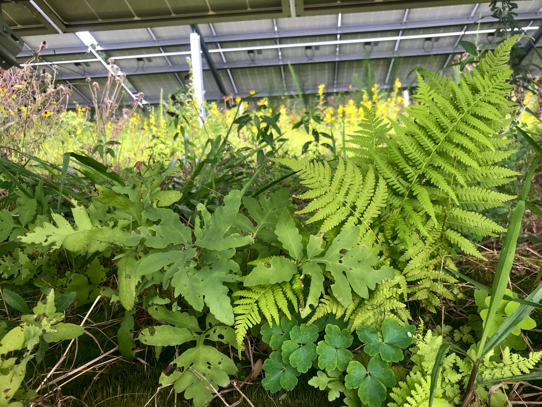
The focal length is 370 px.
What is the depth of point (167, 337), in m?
0.413
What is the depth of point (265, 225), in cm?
50.8
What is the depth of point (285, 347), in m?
0.408
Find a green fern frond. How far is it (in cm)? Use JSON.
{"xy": [263, 305], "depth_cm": 40.3}
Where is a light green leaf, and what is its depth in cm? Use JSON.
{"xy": [94, 240], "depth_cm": 40.2}
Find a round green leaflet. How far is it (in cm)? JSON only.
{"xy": [390, 339], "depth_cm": 39.9}
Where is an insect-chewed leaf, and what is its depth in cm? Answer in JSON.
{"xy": [218, 289], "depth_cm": 38.5}
